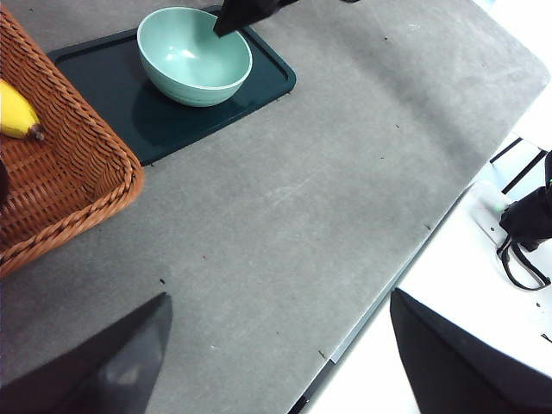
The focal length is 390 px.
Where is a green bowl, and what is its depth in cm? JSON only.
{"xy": [196, 66], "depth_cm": 47.7}
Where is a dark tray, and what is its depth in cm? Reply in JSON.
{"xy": [156, 125], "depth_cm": 42.0}
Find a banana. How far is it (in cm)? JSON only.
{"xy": [20, 122], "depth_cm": 32.4}
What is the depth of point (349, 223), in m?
0.449
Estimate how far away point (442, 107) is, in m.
0.629
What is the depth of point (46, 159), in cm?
35.3
